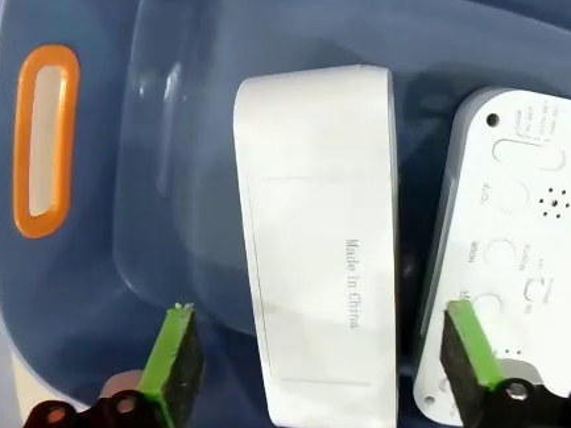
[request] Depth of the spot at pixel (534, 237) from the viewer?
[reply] 5.9 in
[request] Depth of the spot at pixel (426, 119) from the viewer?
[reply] 7.7 in
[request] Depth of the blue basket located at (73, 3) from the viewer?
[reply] 6.7 in
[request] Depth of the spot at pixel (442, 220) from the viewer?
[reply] 6.7 in
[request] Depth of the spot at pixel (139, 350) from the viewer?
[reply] 8.6 in
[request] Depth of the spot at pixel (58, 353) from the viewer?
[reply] 7.7 in
